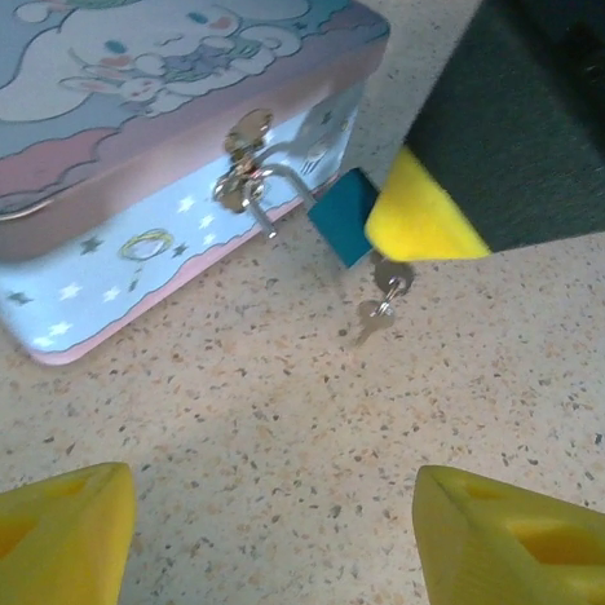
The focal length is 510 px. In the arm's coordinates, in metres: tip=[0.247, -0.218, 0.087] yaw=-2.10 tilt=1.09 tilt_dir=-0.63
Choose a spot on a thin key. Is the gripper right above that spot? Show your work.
Thin key: at (376, 316)
Going straight down, the gripper lands at: (225, 554)
Error right in the picture ≈ 0.058 m
Error up in the picture ≈ 0.094 m
Picture right, in the arm's axes = (cos(yaw), sin(yaw)) = (cos(-2.10), sin(-2.10)) = (-0.505, -0.863)
Picture up, in the arm's axes = (-sin(yaw), cos(yaw)) = (0.863, -0.505)
Move = error right × picture right + error up × picture up = 0.058 × (-0.505, -0.863) + 0.094 × (0.863, -0.505) = (0.052, -0.098) m
Goal = tip + move = (0.247, -0.218) + (0.052, -0.098) = (0.299, -0.316) m
Length of the move = √(0.052² + (-0.098)²) = 0.111 m
Lined up (within 0.02 m)? 0.111 ≥ 0.02, so no
